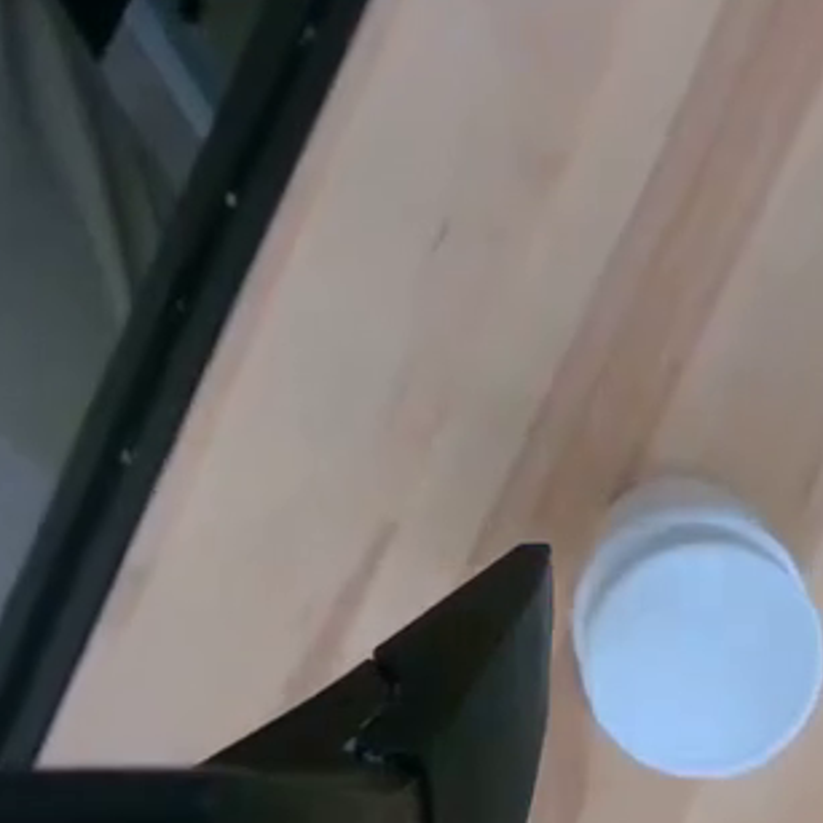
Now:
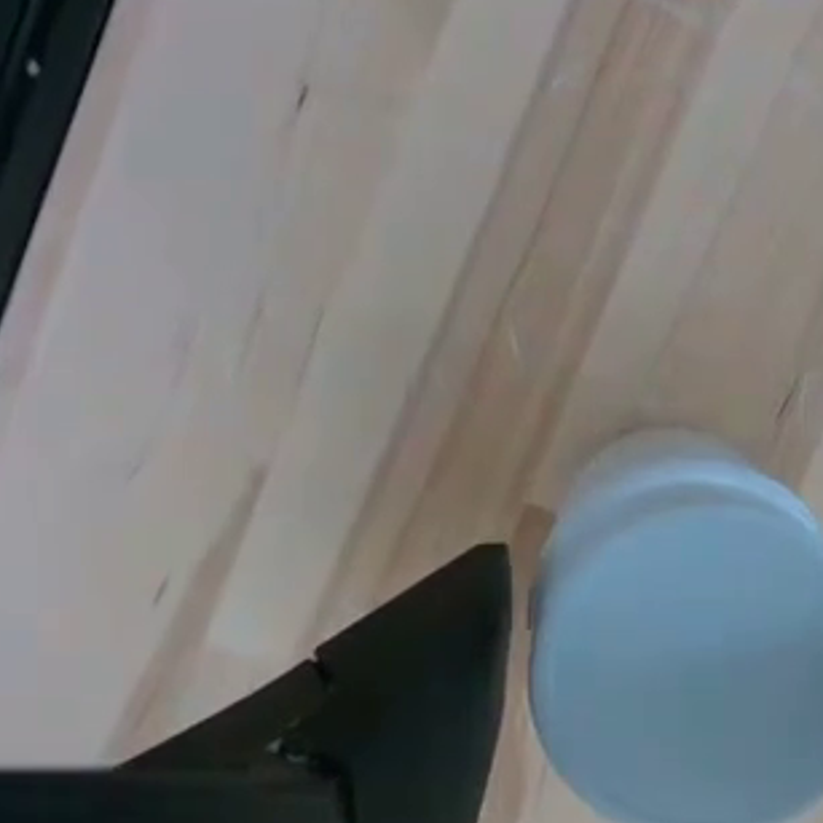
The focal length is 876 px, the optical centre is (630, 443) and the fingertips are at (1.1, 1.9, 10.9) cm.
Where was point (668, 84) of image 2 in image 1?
[729, 232]
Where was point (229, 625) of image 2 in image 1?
[358, 644]
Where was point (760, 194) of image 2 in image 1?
[797, 317]
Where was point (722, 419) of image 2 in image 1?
[760, 491]
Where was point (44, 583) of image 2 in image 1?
[213, 607]
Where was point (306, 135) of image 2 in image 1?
[445, 256]
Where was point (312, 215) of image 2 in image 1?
[446, 319]
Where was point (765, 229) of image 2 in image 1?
[800, 344]
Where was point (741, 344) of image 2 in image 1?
[777, 433]
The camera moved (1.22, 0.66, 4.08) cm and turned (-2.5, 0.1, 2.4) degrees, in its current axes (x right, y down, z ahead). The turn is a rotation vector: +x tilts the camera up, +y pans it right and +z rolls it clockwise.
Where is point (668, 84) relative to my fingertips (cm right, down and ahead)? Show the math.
Match in image 1: (729, 232)
Lens distortion: small
Without the rotation = (729, 232) rotated by (2.5, -0.1, -2.4) degrees = (719, 187)
Disparity in y = 187 − 84 = 103 px
Pixels from centre = 187 − 443 = -256 px
Depth = (focal length × move down − pixels from centre × move ahead) / disparity = (876 × 0.66 − (-256) × 4.08) / 103 = (578.16 − (-1044.48)) / 103 = 1622.64 / 103 = 15.8 cm
Right of the camera = (x − centre x) × depth / focal length = (668 − 630) × 15.8 / 876 = 0.7 cm
Down from the camera = (y − centre y) × depth / focal length = (84 − 443) × 15.8 / 876 = -6.5 cm
Offset = (right, down, depth) − fingertips = (0.7, -6.5, 15.8) − (1.1, 1.9, 10.9) = (-0.4, -8.4, 4.9) cm
If I closed now, would that point be between the fingertips? no
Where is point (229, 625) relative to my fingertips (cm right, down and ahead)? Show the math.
Match in image 1: (358, 644)
Lens distortion: small
Without the rotation = (358, 644) rotated by (2.5, -0.1, -2.4) degrees = (367, 615)
Disparity in x = 367 − 229 = 138 px
Pixels from centre = 367 − 630 = -263 px
Depth = (focal length × move right − pixels from centre × move ahead) / disparity = (876 × 1.22 − (-263) × 4.08) / 138 = (1068.72 − (-1073.04)) / 138 = 2141.76 / 138 = 15.5 cm
Right of the camera = (x − centre x) × depth / focal length = (229 − 630) × 15.5 / 876 = -7.1 cm
Down from the camera = (y − centre y) × depth / focal length = (625 − 443) × 15.5 / 876 = 3.2 cm
Offset = (right, down, depth) − fingertips = (-7.1, 3.2, 15.5) − (1.1, 1.9, 10.9) = (-8.2, 1.3, 4.6) cm
If I closed now, would that point be between the fingertips? no
